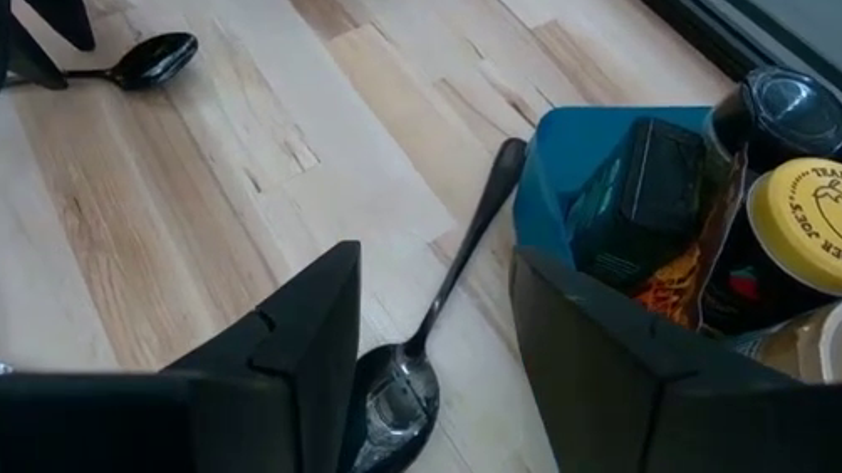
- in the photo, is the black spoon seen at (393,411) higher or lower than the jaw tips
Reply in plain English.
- In the photo, the black spoon seen at (393,411) appears lower than the jaw tips.
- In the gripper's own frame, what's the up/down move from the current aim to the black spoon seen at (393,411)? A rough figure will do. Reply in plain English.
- Move 4 inches down.
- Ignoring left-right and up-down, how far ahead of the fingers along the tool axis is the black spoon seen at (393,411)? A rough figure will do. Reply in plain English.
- Approximately 3 inches.
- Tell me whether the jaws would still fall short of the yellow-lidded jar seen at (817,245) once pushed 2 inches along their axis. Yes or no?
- yes
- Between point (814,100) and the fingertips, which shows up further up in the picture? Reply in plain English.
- Point (814,100) is further up in the picture.
